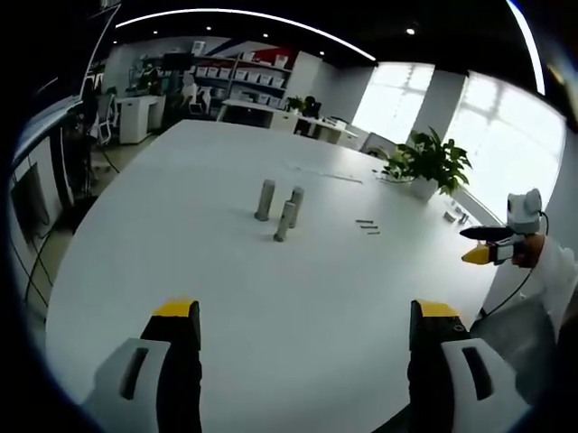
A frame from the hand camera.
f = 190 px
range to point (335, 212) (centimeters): 41.2
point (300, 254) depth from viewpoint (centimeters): 27.3
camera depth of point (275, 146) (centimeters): 70.9
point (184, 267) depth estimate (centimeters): 18.9
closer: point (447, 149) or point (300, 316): point (300, 316)
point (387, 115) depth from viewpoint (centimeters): 307.5
